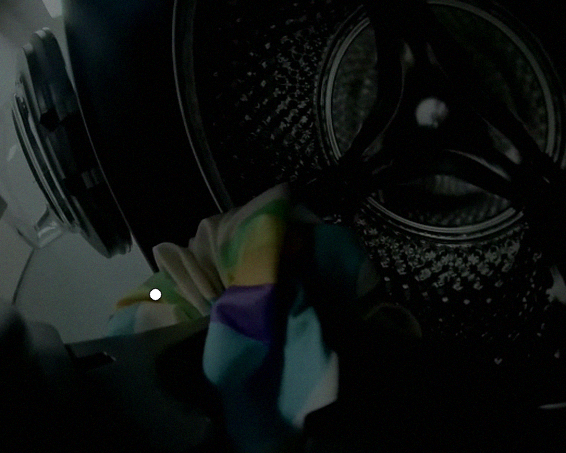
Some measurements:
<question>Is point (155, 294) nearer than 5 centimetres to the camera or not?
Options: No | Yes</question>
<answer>No</answer>
